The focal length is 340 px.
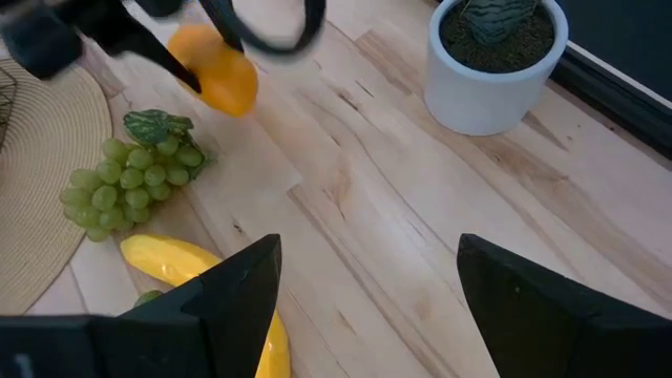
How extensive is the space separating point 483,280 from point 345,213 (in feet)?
0.659

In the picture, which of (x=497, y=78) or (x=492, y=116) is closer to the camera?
(x=497, y=78)

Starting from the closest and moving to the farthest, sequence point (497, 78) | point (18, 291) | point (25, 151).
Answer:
point (497, 78)
point (18, 291)
point (25, 151)

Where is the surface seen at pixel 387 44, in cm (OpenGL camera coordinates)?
(4.9, 15.0, -34.6)

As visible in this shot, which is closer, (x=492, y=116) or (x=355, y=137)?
(x=492, y=116)

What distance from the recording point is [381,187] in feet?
0.955

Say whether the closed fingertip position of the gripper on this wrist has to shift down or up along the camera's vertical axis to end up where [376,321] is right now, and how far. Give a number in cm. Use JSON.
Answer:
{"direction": "down", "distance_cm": 7.8}

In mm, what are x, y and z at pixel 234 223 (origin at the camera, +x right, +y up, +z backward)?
(-93, -28, -302)

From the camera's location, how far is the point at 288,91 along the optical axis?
34.6 centimetres

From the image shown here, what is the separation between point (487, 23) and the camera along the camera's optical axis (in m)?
0.225

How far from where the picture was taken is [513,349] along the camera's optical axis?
0.255 ft

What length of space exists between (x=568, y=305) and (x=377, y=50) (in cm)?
32.7

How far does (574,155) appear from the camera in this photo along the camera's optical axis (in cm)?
27.3

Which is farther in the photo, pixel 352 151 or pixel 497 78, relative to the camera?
pixel 352 151

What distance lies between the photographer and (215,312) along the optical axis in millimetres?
62

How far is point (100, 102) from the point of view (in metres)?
0.382

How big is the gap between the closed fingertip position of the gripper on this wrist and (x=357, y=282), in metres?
0.164

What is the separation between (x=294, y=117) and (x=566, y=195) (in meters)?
0.243

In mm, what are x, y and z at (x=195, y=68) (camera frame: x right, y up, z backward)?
(-116, 99, -273)

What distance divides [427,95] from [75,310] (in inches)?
14.24

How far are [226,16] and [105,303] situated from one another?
0.853 ft

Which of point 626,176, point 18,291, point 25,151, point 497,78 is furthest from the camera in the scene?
point 25,151

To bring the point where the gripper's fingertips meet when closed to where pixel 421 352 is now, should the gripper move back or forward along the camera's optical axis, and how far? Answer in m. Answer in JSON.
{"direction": "forward", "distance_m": 0.131}

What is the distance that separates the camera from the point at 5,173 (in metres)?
0.367

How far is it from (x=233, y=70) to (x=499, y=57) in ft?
0.660

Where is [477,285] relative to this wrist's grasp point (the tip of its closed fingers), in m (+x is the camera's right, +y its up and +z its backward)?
(0.027, -0.007, 0.016)

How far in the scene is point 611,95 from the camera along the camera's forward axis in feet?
0.891
